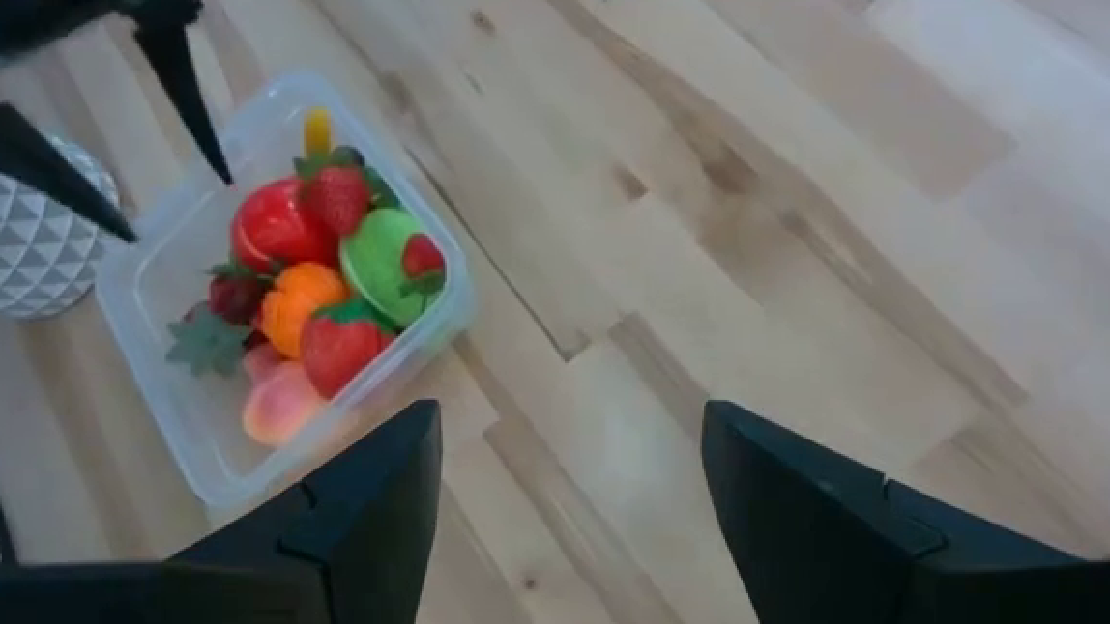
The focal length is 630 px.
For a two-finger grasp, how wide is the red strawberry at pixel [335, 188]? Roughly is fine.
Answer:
Approximately 3 centimeters.
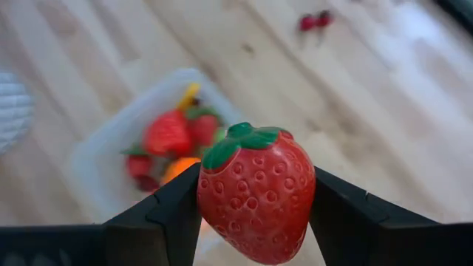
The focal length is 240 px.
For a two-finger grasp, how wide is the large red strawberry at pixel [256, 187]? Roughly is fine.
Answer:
Approximately 4 centimeters.
